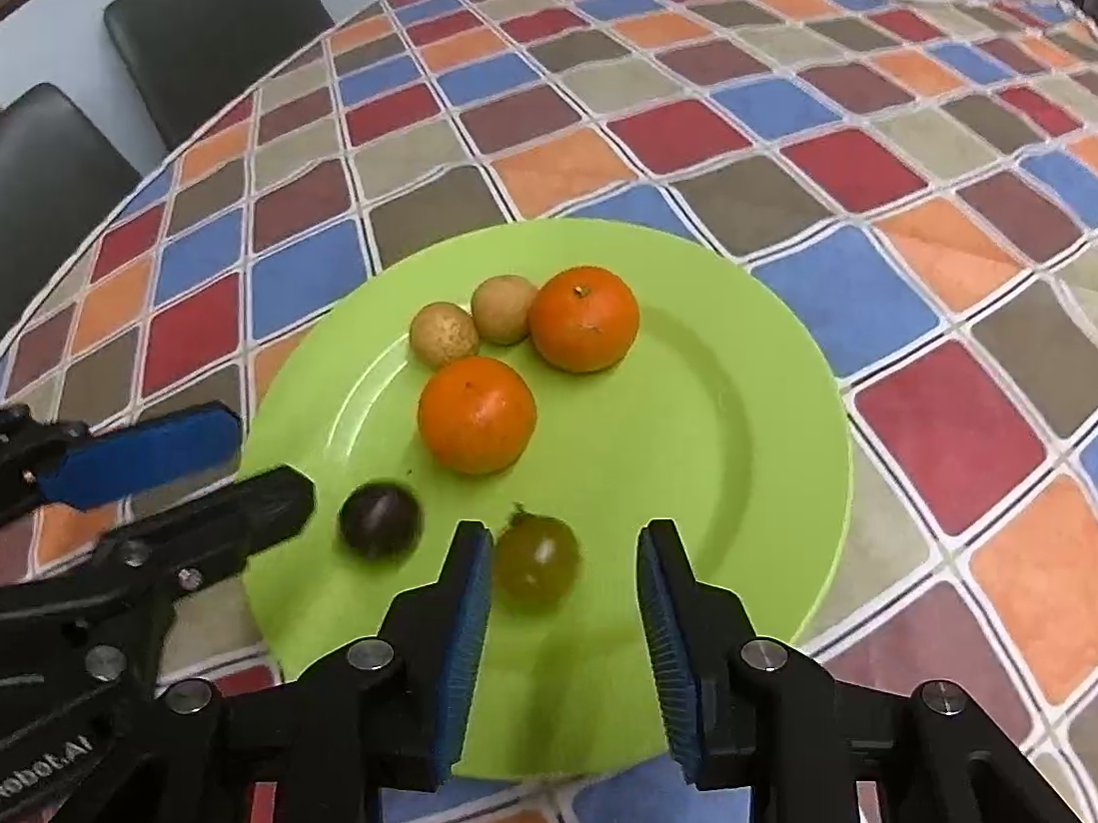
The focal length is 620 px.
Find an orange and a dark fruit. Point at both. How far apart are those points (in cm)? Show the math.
Orange: pixel (475, 408), depth ≈ 20.0 cm
Dark fruit: pixel (381, 520), depth ≈ 19.0 cm
Offset across the image ≈ 4.7 cm
Depth offset = 20.0 − 19.0 = 1.0 cm
Total distance = √(offset across the image² + depth offset²) = √(4.7² + 1.0²) = 4.8 cm
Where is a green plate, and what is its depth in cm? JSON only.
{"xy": [718, 430], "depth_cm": 21.5}
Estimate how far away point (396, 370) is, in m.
0.251
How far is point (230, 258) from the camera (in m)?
0.337
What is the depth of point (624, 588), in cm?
18.7
